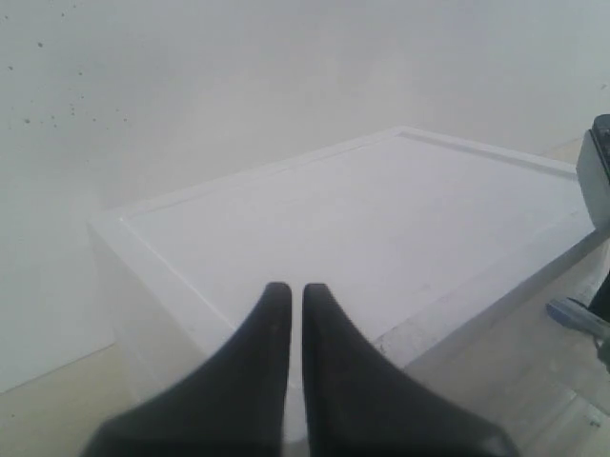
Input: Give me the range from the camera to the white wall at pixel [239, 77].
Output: 17.8 inches
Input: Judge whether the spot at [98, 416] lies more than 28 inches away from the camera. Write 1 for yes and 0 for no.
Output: 0
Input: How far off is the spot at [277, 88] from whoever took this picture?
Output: 19.1 inches
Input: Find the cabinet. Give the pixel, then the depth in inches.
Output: [381, 229], 13.2 inches
